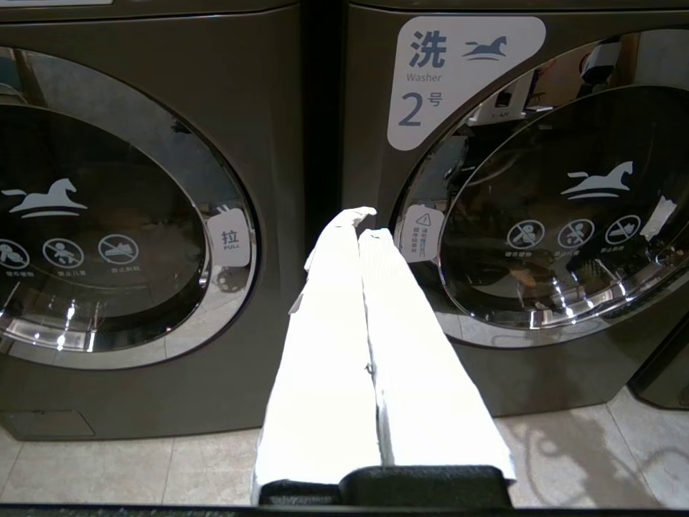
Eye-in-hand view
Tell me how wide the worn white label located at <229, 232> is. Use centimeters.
It's about 5.5 cm across.
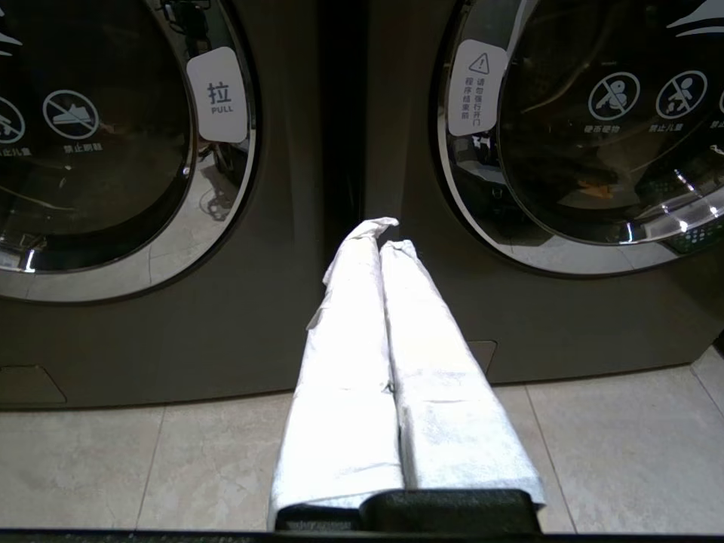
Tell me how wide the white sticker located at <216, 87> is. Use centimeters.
It's about 5.2 cm across.
